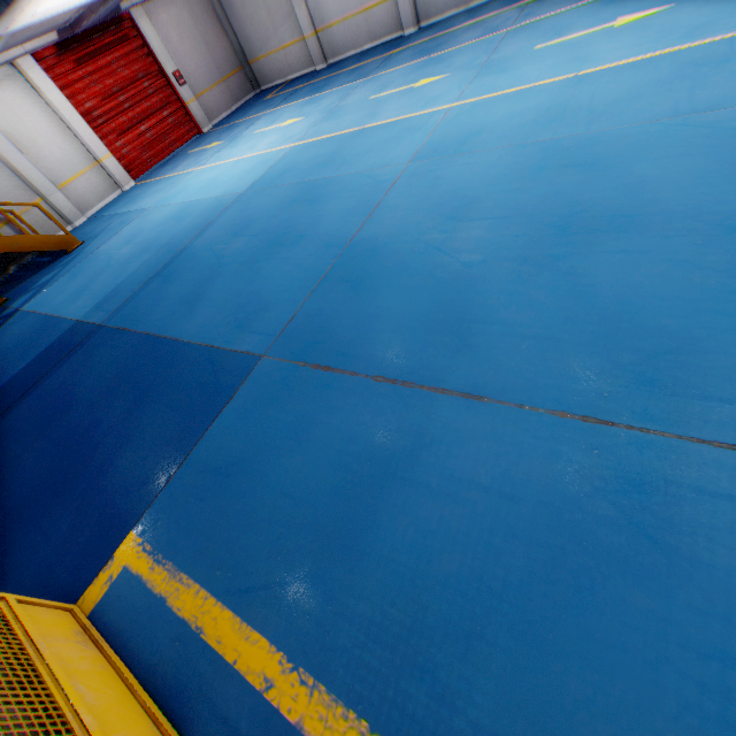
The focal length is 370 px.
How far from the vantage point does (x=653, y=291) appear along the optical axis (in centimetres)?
271

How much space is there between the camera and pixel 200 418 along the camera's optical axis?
143 inches

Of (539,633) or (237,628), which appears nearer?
(539,633)

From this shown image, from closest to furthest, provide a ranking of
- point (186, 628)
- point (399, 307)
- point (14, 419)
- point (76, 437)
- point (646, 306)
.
point (186, 628) < point (646, 306) < point (399, 307) < point (76, 437) < point (14, 419)

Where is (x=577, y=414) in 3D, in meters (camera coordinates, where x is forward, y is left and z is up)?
(2.33, -1.33, -0.30)

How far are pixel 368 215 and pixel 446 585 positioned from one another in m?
4.55

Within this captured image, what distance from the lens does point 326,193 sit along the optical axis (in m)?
6.17

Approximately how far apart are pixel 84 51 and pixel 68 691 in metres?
16.9

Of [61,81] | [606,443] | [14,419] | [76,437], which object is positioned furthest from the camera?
[61,81]

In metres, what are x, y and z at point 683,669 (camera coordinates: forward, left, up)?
(1.52, -1.30, -1.24)

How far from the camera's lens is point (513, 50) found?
7.46 metres

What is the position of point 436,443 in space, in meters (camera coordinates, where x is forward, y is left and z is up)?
(2.56, -0.48, -0.52)

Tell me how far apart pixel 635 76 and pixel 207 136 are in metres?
14.3

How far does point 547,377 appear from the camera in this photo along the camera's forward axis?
101 inches

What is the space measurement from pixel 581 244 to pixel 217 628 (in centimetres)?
405

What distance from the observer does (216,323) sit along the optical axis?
15.4 feet

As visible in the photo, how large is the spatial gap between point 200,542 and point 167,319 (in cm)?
365

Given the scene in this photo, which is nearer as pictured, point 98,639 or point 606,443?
point 606,443

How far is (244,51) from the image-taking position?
15680 mm

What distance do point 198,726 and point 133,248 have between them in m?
8.72

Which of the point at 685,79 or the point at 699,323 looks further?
the point at 685,79

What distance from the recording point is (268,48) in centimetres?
1516

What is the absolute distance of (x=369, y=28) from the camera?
13.0m
